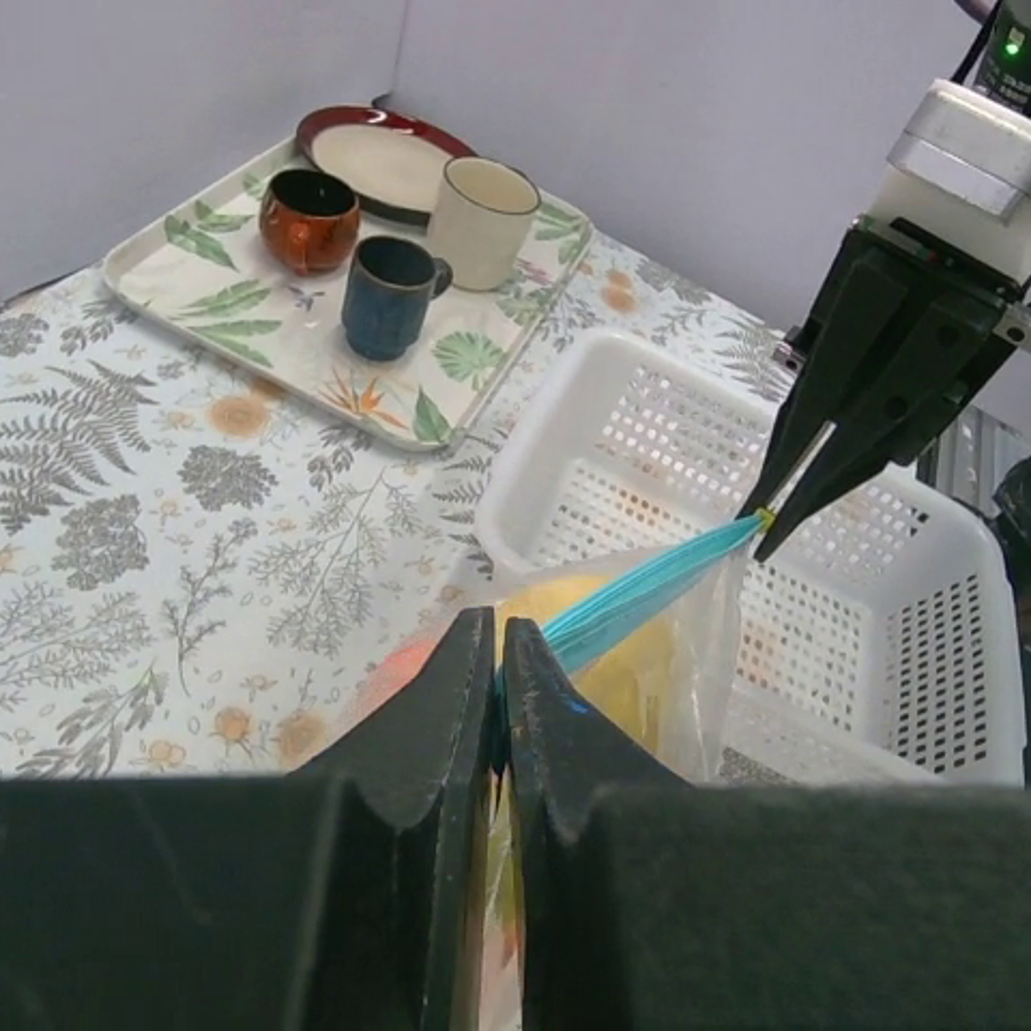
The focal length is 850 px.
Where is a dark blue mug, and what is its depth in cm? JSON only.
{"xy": [396, 280], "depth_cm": 66.2}
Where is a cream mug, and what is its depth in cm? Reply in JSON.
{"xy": [486, 205], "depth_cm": 75.6}
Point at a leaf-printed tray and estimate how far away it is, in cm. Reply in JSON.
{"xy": [200, 273], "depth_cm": 67.5}
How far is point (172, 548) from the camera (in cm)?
51.6
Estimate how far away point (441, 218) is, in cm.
73.4
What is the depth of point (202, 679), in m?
0.470
